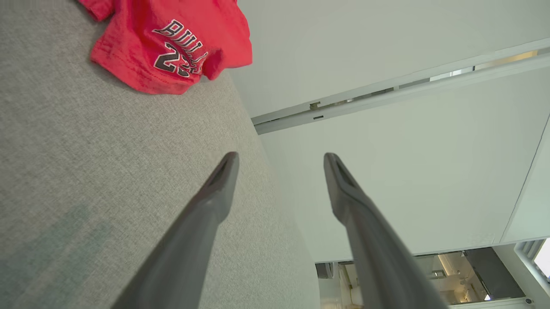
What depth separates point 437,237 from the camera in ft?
3.261

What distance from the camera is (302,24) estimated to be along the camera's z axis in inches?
22.61

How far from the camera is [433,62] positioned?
0.579 m

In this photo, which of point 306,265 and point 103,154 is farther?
point 306,265

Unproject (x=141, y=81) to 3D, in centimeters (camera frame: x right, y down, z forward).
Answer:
(-11.4, -5.6, 17.5)

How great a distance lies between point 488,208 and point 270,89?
105.0 cm

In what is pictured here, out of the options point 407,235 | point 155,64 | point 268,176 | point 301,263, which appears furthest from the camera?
point 407,235

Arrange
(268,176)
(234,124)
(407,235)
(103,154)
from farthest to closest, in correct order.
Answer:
(407,235)
(268,176)
(234,124)
(103,154)

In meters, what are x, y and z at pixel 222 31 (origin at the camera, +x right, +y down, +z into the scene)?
(-0.058, -0.128, 0.228)

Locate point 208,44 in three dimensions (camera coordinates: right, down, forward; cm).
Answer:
(-6.5, -10.1, 20.4)

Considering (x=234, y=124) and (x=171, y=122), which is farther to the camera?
(x=234, y=124)

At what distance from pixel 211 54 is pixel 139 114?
94 mm

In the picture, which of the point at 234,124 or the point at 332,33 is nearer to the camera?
the point at 234,124

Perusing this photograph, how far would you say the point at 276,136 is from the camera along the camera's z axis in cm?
78.6

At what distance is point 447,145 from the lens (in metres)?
0.717

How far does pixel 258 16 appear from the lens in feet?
1.895

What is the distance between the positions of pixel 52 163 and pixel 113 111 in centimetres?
5.5

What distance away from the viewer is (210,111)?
0.282 meters

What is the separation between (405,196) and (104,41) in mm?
1030

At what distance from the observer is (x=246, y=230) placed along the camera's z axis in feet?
0.981

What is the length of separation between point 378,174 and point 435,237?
533 millimetres

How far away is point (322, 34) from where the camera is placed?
0.581 metres

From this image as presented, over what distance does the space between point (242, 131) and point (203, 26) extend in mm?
186
